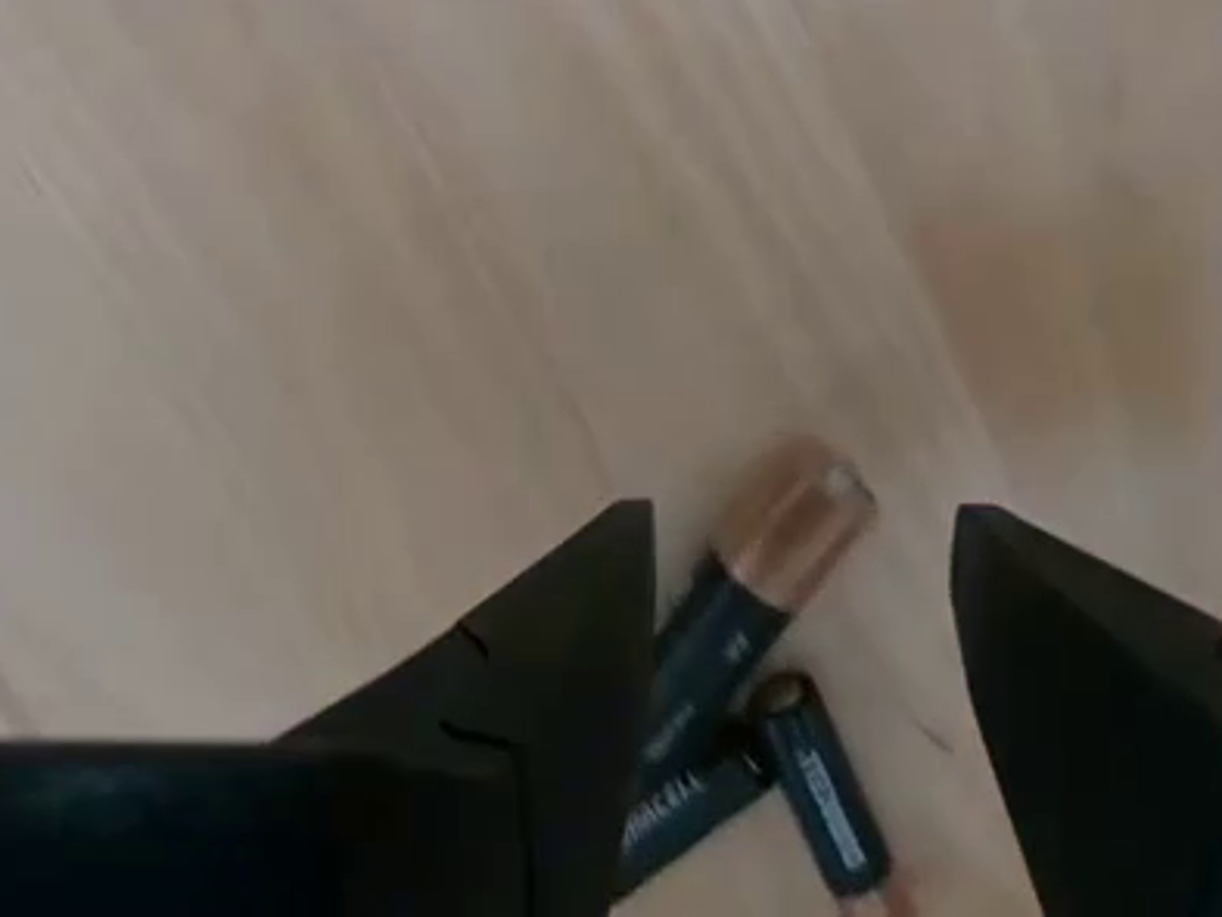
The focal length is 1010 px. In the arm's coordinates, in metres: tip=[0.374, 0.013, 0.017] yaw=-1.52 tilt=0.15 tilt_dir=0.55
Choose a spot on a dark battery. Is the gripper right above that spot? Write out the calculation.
Dark battery: pixel (707, 794)
Going straight down, the gripper lands at: (813, 480)
Gap right in the image ≈ -0.013 m
Gap up in the image ≈ -0.043 m
Image right, in the arm's axes = (cos(yaw), sin(yaw)) = (cos(-1.52), sin(-1.52)) = (0.051, -0.999)
Image up, in the arm's axes = (-sin(yaw), cos(yaw)) = (0.999, 0.051)
Move = gap right * image right + gap up * image up = -0.013 * (0.051, -0.999) + (-0.043) * (0.999, 0.051) = (-0.044, 0.011) m
New position = tip + move = (0.374, 0.013) + (-0.044, 0.011) = (0.330, 0.024) m
Length of the move = sqrt((-0.044)^2 + 0.011^2) = 0.045 m
Lined up (within 0.02 m)? 0.045 >= 0.02, so no
